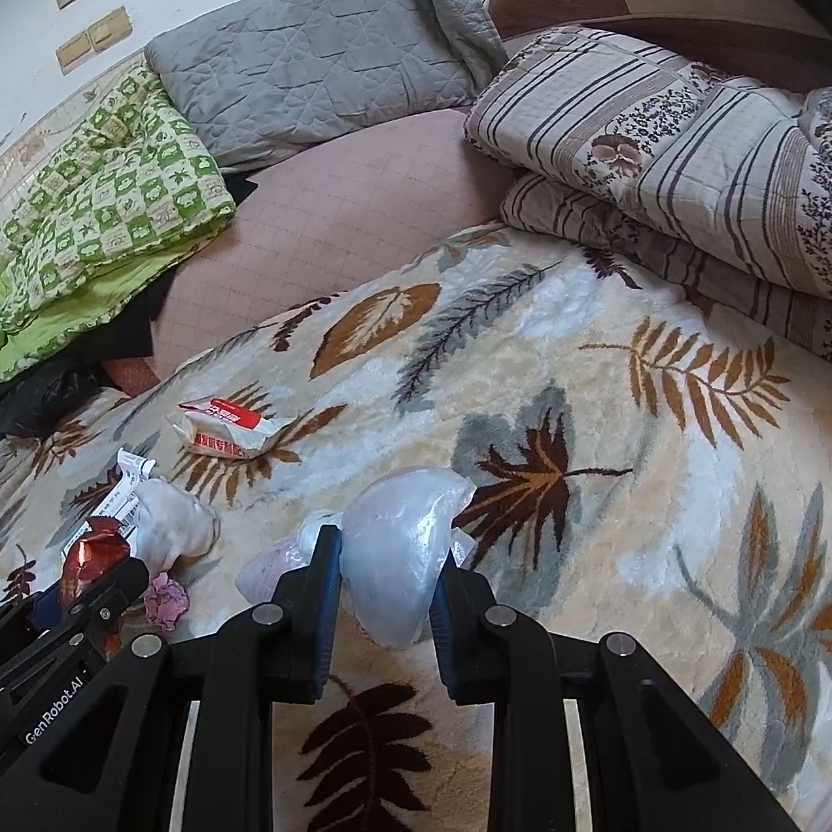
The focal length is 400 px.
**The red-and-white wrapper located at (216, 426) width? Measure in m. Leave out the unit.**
0.042

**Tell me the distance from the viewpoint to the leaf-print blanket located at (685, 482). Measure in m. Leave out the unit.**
0.164

